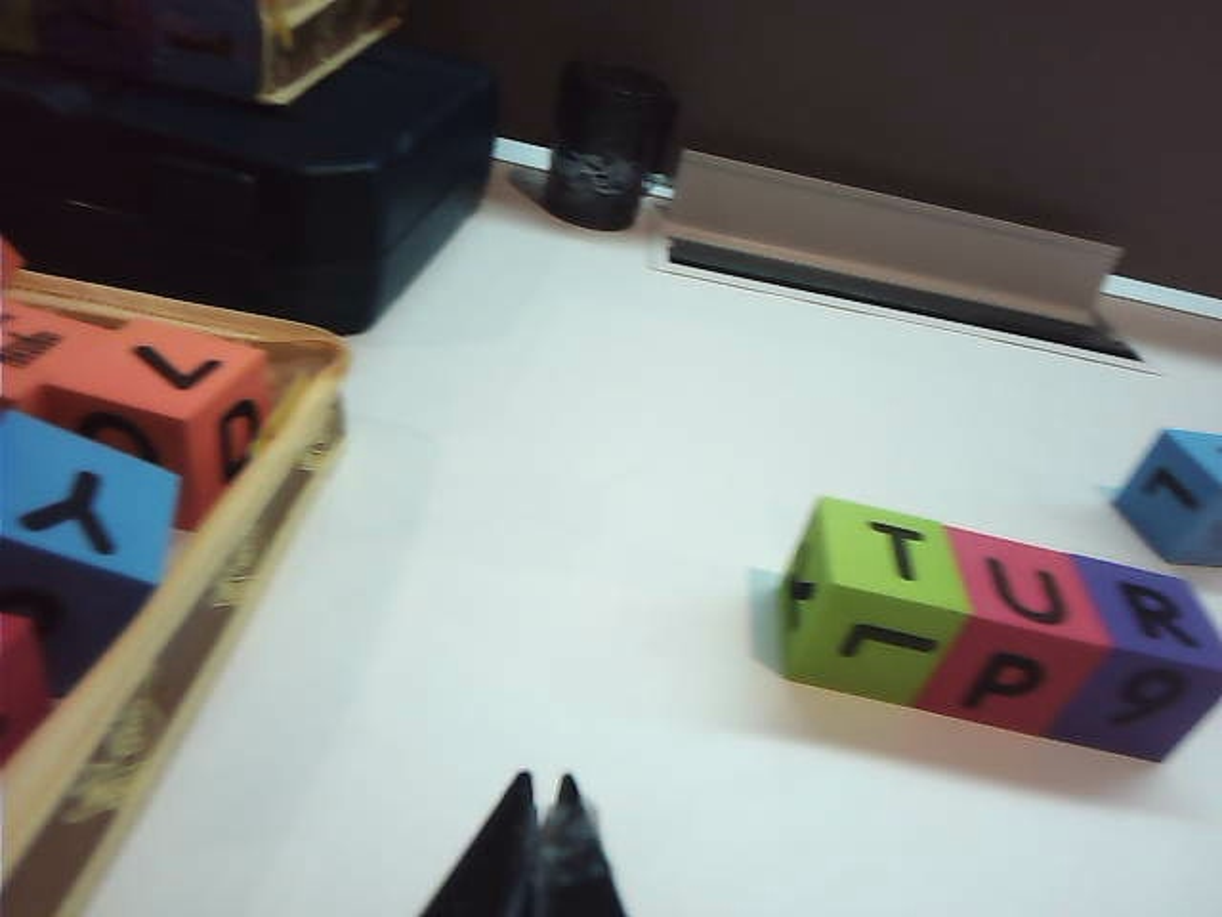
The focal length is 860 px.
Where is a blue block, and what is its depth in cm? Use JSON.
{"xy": [1169, 501], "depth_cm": 44.6}
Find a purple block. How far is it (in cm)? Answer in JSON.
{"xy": [1156, 682], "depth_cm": 30.5}
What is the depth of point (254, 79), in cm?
41.8
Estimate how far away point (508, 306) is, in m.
0.519
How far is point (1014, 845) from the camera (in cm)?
28.5
